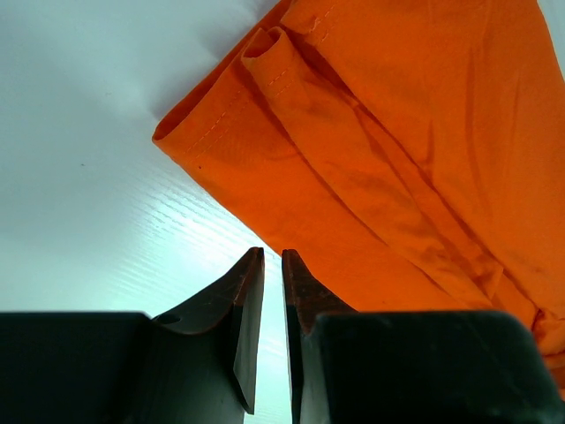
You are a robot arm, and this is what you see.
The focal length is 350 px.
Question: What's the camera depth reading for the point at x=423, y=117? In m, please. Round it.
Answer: 0.19

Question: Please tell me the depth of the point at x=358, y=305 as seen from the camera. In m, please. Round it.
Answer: 0.27

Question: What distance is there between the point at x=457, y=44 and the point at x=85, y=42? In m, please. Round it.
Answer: 0.18

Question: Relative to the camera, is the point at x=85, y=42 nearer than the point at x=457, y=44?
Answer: Yes

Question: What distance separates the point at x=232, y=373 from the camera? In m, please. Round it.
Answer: 0.07

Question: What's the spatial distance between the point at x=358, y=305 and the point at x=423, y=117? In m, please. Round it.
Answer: 0.15

